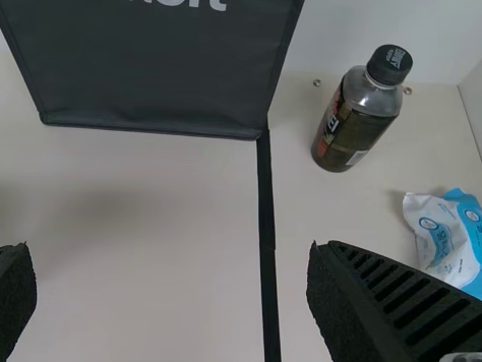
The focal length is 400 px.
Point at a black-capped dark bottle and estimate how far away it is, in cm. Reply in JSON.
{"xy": [365, 106], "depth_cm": 41.8}
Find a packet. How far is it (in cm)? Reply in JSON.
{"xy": [458, 246], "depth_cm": 42.4}
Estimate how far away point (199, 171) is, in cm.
51.3
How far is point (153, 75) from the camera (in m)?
0.450
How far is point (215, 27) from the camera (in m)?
0.392
